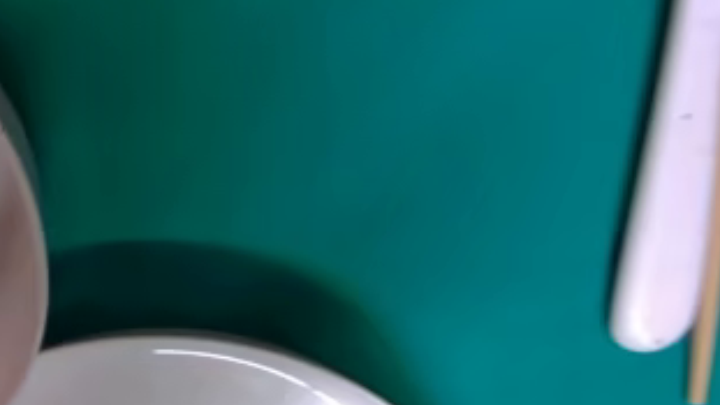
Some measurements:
How far off is the spot at x=339, y=290 from whoever took this picture?

About 20.4 cm.

The spot at x=593, y=278 — depth?

Depth: 21.6 cm.

What is the depth value of the spot at x=283, y=177?

About 19.1 cm from the camera.

Say the depth of the spot at x=292, y=119.

I'd estimate 18.7 cm.

From where this photo was taken, how far away is the spot at x=660, y=392?

That's 23.3 cm.

Using depth, how far is the spot at x=461, y=306 from the spot at x=283, y=177?

Around 6.2 cm.

